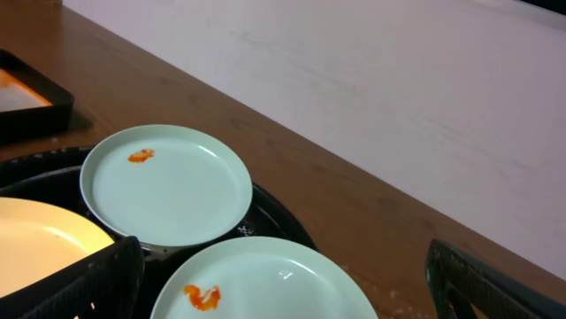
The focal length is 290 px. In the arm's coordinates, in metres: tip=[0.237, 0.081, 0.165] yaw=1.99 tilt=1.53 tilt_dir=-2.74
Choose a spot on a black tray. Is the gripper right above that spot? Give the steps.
Black tray: pixel (40, 175)
Going straight down, the gripper lands: below the picture
Offset right in the picture ≈ -0.216 m
Offset up in the picture ≈ 0.187 m
Picture right, in the arm's axes = (cos(yaw), sin(yaw)) = (cos(1.99), sin(1.99)) = (-0.407, 0.913)
Picture up, in the arm's axes = (-sin(yaw), cos(yaw)) = (-0.913, -0.407)
Move = offset right × picture right + offset up × picture up = -0.216 × (-0.407, 0.913) + 0.187 × (-0.913, -0.407) = (-0.083, -0.273) m
Goal = tip + move = (0.237, 0.081) + (-0.083, -0.273) = (0.154, -0.192) m
Distance to move = √((-0.083)² + (-0.273)²) = 0.285 m
Lined up (within 0.02 m)? 0.285 ≥ 0.02, so no
